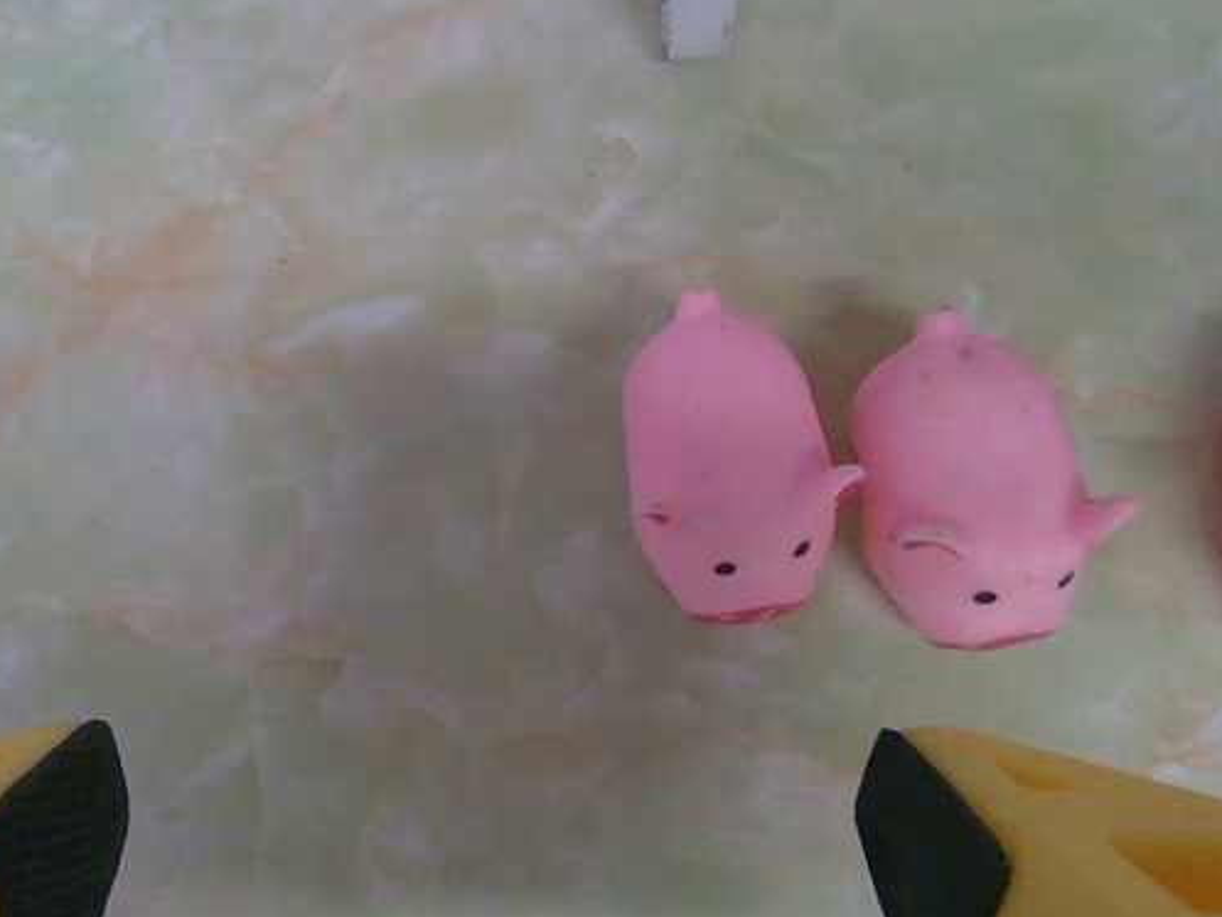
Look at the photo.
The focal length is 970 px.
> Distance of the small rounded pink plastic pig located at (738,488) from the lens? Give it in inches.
5 in or so.
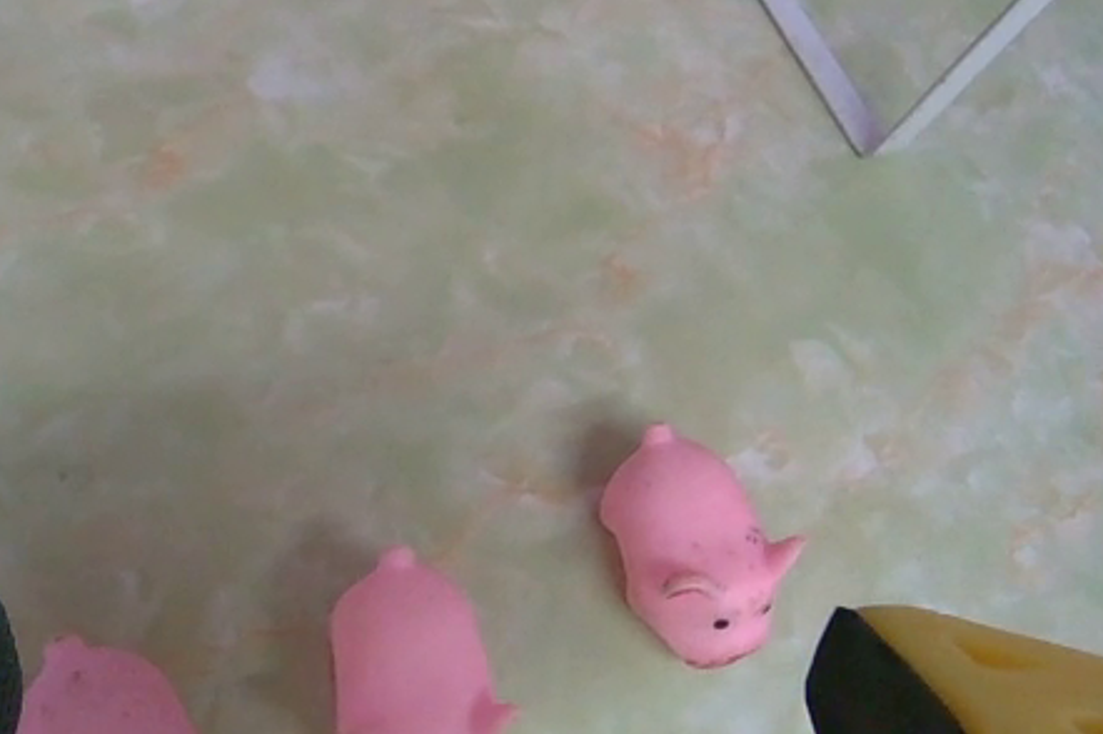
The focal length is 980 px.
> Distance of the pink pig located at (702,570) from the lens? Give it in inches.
8 in or so.
